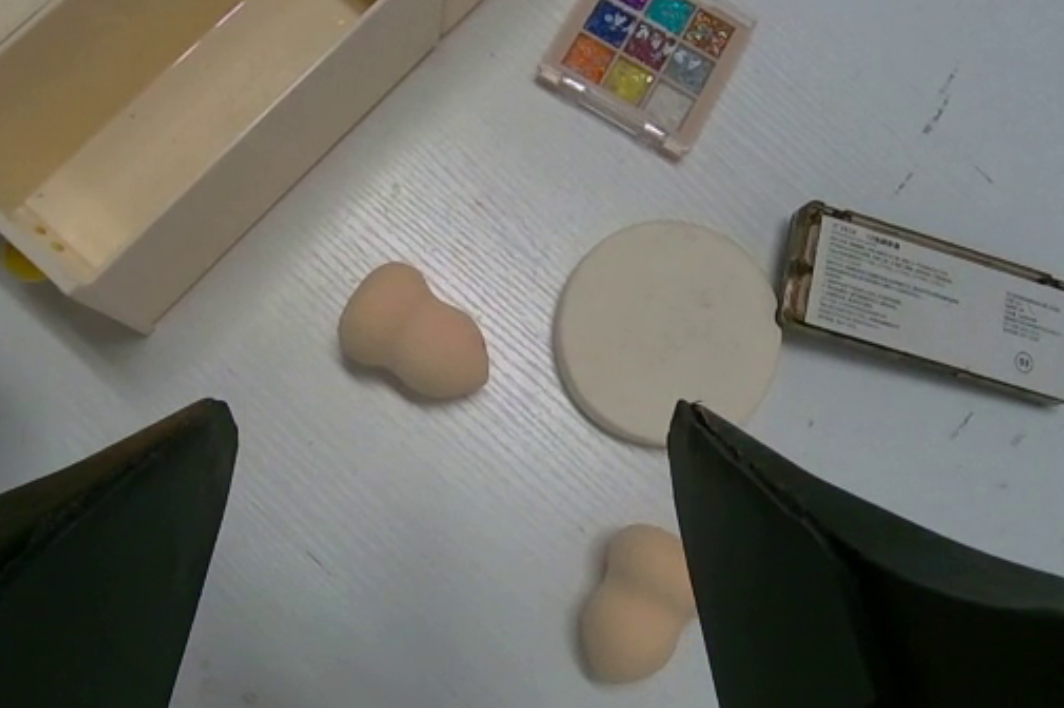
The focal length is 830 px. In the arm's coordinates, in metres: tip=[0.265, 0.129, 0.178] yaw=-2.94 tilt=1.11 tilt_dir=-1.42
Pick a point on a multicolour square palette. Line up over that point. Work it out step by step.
Multicolour square palette: at (645, 49)
Spot straight below the gripper: (421, 469)
Error right in the picture ≈ 0.089 m
Error up in the picture ≈ 0.174 m
Picture right, in the arm's axes = (cos(yaw), sin(yaw)) = (cos(-2.94), sin(-2.94)) = (-0.980, -0.200)
Picture up, in the arm's axes = (-sin(yaw), cos(yaw)) = (0.200, -0.980)
Move = error right × picture right + error up × picture up = 0.089 × (-0.980, -0.200) + 0.174 × (0.200, -0.980) = (-0.052, -0.188) m
New position = tip + move = (0.265, 0.129) + (-0.052, -0.188) = (0.213, -0.059) m
Length of the move = √((-0.052)² + (-0.188)²) = 0.195 m
Lined up already (within 0.02 m)? 0.195 ≥ 0.02, so no
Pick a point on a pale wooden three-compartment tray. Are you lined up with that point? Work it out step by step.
Pale wooden three-compartment tray: at (121, 17)
Spot straight below the gripper: (421, 469)
Error right in the picture ≈ -0.108 m
Error up in the picture ≈ 0.149 m
Picture right, in the arm's axes = (cos(yaw), sin(yaw)) = (cos(-2.94), sin(-2.94)) = (-0.980, -0.200)
Picture up, in the arm's axes = (-sin(yaw), cos(yaw)) = (0.200, -0.980)
Move = error right × picture right + error up × picture up = -0.108 × (-0.980, -0.200) + 0.149 × (0.200, -0.980) = (0.136, -0.124) m
New position = tip + move = (0.265, 0.129) + (0.136, -0.124) = (0.401, 0.005) m
Length of the move = √(0.136² + (-0.124)²) = 0.184 m
Lined up (within 0.02 m)? 0.184 ≥ 0.02, so no
